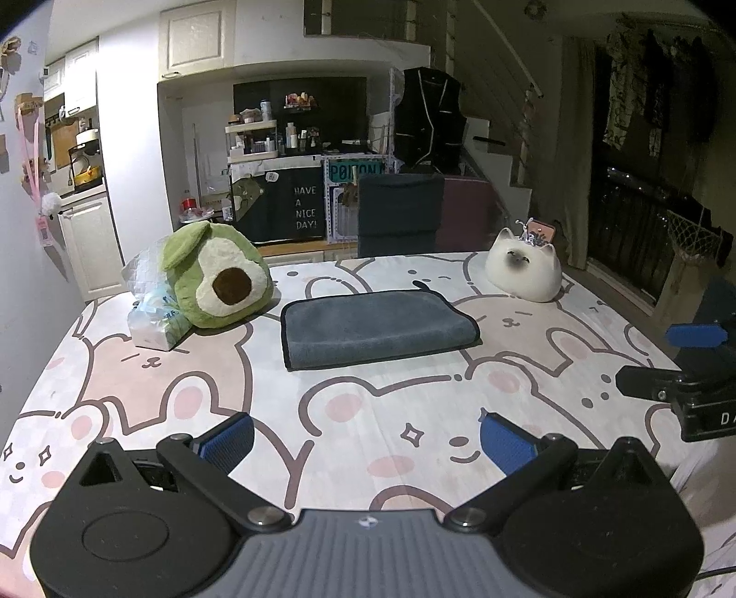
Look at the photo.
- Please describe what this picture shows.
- A robot gripper is positioned before a table with a cartoon-patterned cover, on which a folded cloth, a green plush toy, a white round animal-faced object and a pack of tissues rest, with a kitchen area and a staircase in the background.
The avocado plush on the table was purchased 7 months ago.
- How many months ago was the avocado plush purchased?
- 7 months ago.
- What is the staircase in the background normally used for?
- It is used for walking between different levels of a building.
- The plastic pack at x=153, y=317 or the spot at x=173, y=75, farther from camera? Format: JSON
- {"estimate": "spot at x=173, y=75"}
